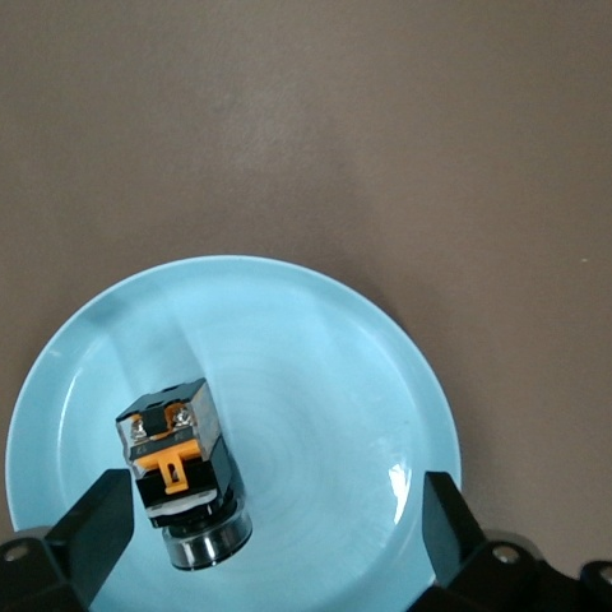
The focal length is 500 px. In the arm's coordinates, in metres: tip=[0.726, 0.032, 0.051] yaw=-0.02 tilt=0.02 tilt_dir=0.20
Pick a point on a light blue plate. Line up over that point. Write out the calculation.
Light blue plate: pixel (334, 408)
Going straight down, the gripper lands at: (283, 442)
Error right in the picture ≈ 0.024 m
Error up in the picture ≈ 0.014 m
Picture right, in the arm's axes = (cos(yaw), sin(yaw)) = (cos(-0.02), sin(-0.02)) = (1.000, -0.020)
Picture up, in the arm's axes = (-sin(yaw), cos(yaw)) = (0.020, 1.000)
Move = error right · picture right + error up · picture up = 0.024 · (1.000, -0.020) + 0.014 · (0.020, 1.000) = (0.024, 0.014) m
Target = tip + move = (0.726, 0.032) + (0.024, 0.014) = (0.750, 0.046) m
Length of the move = √(0.024² + 0.014²) = 0.028 m
Lined up to begin with (within 0.02 m)? 0.028 ≥ 0.02, so no
